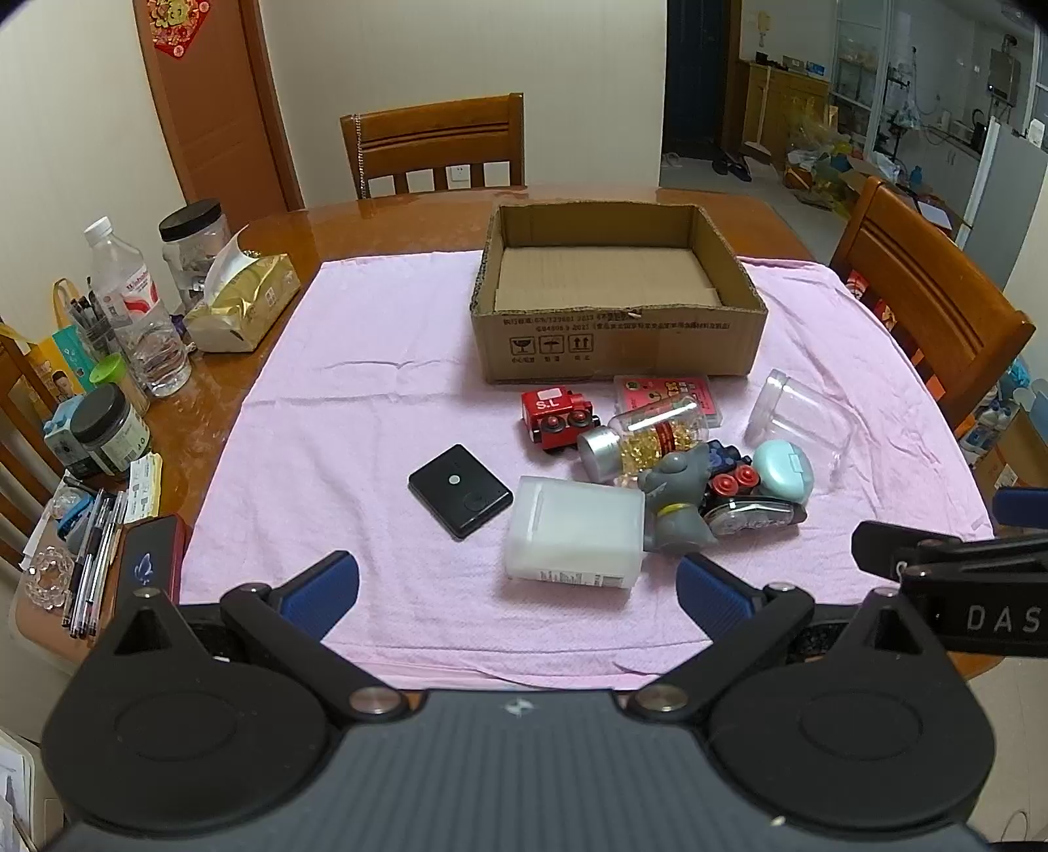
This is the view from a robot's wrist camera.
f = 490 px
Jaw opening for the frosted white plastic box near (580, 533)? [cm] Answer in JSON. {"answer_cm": 8.1}
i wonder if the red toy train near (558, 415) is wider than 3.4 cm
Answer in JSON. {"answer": true}
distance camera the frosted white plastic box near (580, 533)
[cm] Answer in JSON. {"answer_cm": 28.8}
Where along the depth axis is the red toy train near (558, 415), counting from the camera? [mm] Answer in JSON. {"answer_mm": 367}
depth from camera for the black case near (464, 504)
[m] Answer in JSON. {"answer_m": 0.343}
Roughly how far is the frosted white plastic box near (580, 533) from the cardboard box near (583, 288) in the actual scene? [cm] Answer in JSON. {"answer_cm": 30.9}
